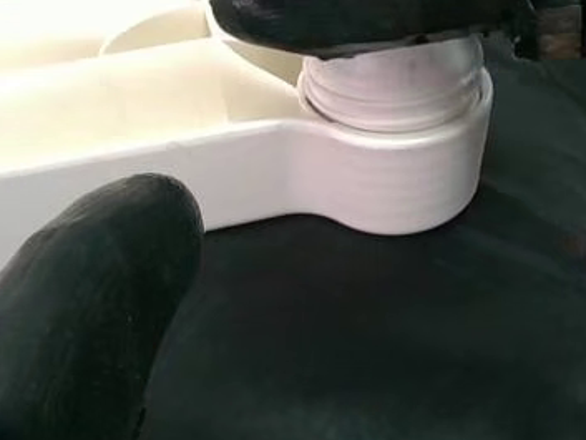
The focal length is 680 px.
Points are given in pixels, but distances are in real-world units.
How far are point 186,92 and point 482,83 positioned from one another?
0.244ft

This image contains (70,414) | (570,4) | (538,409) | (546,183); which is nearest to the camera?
(70,414)

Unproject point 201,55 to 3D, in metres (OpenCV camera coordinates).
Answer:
(-0.022, -0.039, 0.162)

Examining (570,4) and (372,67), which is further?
(372,67)

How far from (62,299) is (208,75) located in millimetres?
105

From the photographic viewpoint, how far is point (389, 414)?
152mm

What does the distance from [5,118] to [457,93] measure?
10.8 cm

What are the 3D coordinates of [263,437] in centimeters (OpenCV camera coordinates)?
(-0.6, 4.7, 15.1)

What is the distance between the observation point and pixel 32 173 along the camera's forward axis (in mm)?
153

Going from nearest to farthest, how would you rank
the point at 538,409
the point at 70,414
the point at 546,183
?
the point at 70,414 < the point at 538,409 < the point at 546,183

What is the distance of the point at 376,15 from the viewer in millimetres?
117

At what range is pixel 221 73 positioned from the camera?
163 mm

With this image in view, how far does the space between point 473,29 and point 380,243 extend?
7.8 cm

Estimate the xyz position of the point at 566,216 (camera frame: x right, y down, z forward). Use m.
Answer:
(0.078, -0.001, 0.189)

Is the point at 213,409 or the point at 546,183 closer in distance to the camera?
the point at 213,409

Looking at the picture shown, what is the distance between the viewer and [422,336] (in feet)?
0.54

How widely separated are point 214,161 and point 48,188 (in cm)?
3.7

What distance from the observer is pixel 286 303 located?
0.578 ft

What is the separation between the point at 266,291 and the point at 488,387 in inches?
2.36

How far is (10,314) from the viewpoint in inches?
2.56

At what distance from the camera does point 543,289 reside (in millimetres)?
171

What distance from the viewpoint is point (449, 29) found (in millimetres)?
119

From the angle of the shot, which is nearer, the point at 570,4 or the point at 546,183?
the point at 570,4
